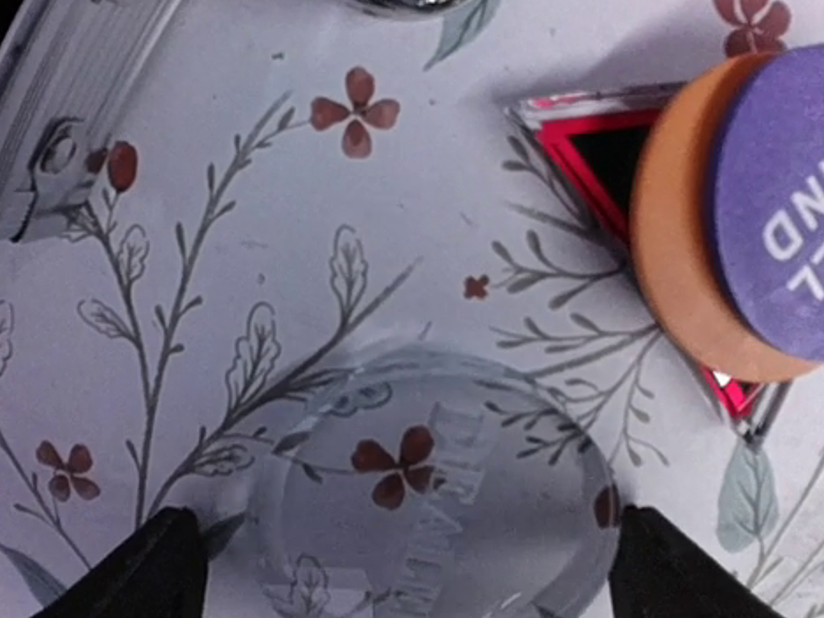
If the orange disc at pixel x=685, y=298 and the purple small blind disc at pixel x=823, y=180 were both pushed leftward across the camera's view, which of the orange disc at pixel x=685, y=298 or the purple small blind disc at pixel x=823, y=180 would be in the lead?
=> The orange disc.
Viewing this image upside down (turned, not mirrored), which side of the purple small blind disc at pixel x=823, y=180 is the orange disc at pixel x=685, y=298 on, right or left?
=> Right.
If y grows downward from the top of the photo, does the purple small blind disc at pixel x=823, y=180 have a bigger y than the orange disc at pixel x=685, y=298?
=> No.
